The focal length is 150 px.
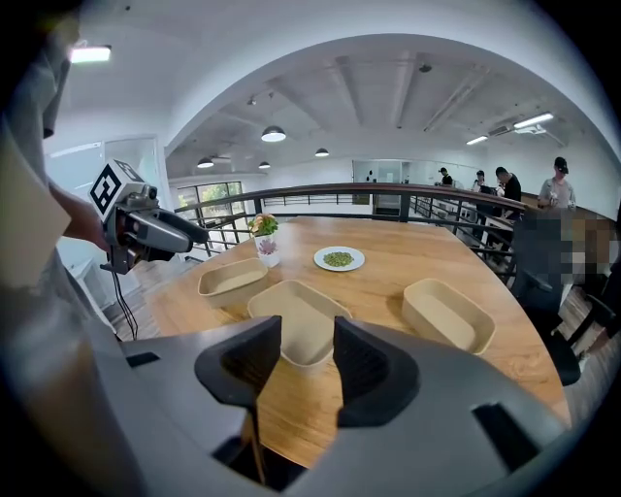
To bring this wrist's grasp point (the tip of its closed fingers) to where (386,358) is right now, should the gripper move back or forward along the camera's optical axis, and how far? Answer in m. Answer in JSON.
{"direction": "back", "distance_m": 0.057}

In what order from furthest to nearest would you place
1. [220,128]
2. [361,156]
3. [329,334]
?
1. [361,156]
2. [220,128]
3. [329,334]

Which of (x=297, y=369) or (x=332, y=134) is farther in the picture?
(x=332, y=134)

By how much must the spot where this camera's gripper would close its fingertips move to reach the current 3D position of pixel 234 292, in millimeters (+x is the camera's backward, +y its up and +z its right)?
(-183, -49, -160)

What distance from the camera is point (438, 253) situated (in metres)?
0.440

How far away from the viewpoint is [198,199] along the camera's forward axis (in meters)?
4.532

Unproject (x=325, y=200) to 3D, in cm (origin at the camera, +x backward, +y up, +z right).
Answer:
(-631.5, 199.3, 62.6)

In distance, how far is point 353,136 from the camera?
4726 mm

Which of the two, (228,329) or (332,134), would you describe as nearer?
(228,329)

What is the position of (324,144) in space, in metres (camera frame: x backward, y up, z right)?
(-5.291, 4.137, 0.538)

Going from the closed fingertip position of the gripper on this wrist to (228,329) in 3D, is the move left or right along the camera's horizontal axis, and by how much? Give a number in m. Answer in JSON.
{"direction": "left", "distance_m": 0.036}

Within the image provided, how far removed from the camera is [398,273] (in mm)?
366

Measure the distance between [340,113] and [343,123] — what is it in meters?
0.604

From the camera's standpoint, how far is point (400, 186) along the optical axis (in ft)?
2.800

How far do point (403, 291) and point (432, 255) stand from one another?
26.2 cm

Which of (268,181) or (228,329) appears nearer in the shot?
(228,329)

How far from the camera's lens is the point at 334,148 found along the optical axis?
5342 mm

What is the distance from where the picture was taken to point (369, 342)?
62 millimetres

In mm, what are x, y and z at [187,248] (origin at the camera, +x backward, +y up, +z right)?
(-162, -3, -165)

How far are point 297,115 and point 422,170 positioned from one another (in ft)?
16.047

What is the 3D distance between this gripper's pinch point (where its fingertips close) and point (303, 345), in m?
0.147

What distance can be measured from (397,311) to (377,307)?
4.0 centimetres

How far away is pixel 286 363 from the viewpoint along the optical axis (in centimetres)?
17.9

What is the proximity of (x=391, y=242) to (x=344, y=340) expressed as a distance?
57.4cm

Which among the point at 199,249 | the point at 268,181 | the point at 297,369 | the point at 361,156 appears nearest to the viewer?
the point at 297,369

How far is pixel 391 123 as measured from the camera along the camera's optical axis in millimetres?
3878

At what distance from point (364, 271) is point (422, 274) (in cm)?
16.8
